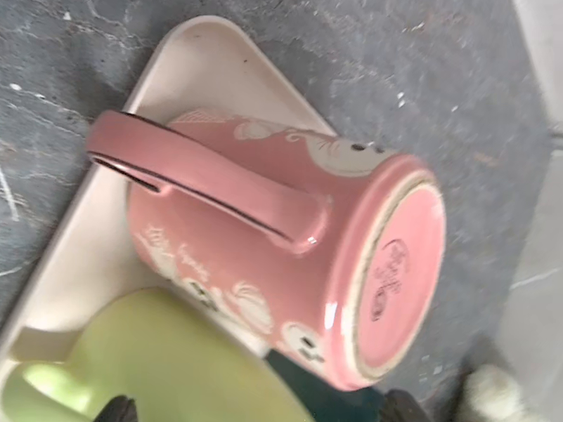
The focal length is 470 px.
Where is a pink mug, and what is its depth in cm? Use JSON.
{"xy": [291, 222], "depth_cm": 15.2}
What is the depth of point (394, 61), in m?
0.38
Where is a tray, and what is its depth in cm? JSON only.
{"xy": [206, 64], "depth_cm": 24.4}
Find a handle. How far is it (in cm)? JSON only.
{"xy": [150, 152], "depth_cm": 15.9}
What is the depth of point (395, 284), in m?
0.17
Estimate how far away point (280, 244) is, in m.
0.16
